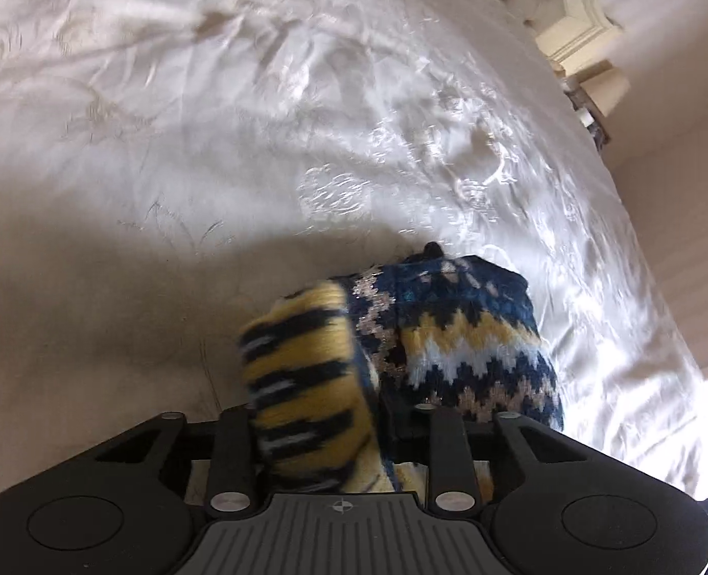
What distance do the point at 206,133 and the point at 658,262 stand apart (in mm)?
2259

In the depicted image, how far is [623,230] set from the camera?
92.7 cm

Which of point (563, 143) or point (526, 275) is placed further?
point (563, 143)

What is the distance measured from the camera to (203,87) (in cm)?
18.5

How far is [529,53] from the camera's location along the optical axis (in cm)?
103.2

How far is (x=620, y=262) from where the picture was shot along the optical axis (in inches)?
29.70

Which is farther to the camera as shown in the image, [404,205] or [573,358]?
[573,358]

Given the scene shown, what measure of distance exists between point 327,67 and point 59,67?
0.21 metres

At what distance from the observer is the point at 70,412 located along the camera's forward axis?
96mm

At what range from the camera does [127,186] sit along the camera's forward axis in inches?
5.42

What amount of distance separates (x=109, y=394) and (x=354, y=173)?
0.19 m

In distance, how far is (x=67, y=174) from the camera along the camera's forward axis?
121mm

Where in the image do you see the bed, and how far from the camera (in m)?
(193, 166), 0.163 m

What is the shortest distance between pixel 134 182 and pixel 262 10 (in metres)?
0.23

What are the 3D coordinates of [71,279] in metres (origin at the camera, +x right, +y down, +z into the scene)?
(-0.103, -0.004, 0.111)

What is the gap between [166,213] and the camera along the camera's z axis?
146 mm

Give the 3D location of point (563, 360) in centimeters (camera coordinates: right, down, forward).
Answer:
(21.5, 7.3, 34.2)

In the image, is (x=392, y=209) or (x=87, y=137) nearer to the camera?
(x=87, y=137)
